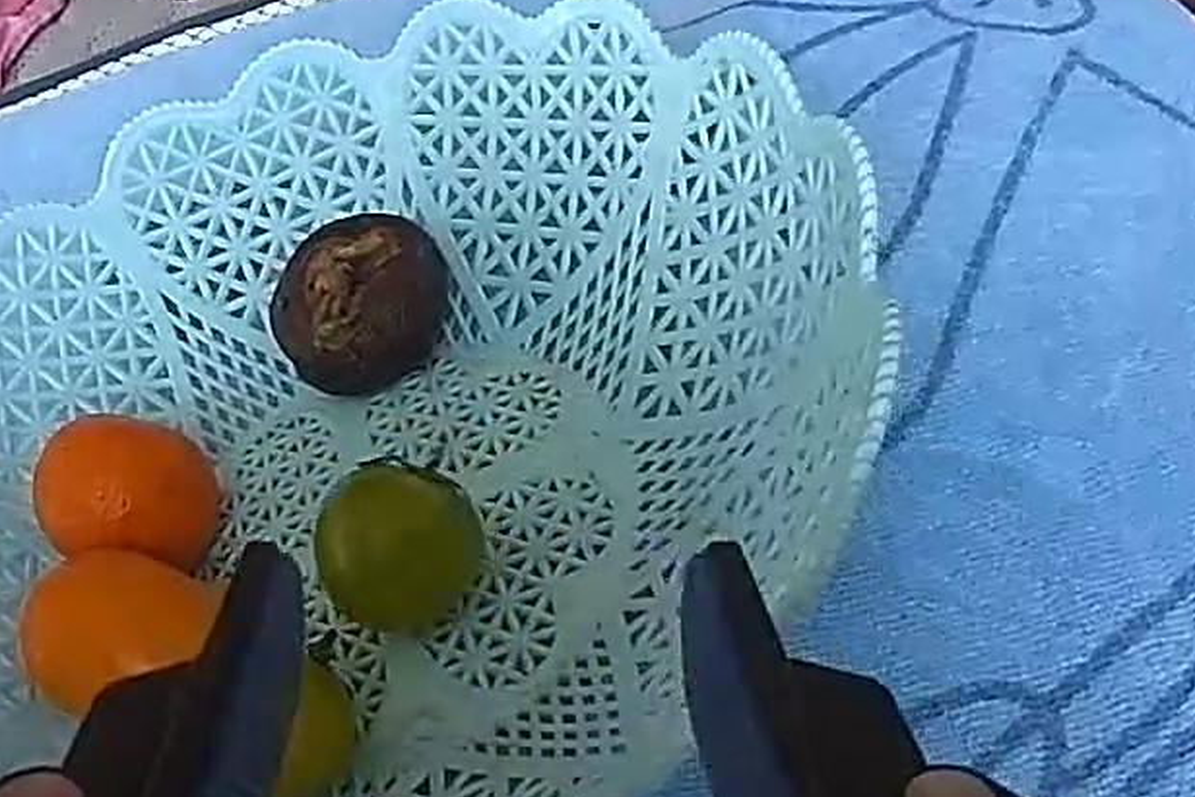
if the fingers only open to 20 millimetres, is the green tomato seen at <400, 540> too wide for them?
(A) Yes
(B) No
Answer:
A
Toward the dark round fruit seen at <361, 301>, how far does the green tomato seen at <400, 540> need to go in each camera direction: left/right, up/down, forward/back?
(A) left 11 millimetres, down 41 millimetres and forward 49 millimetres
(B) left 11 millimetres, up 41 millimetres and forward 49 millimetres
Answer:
B
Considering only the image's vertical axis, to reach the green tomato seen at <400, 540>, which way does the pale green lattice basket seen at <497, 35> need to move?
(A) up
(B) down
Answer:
B
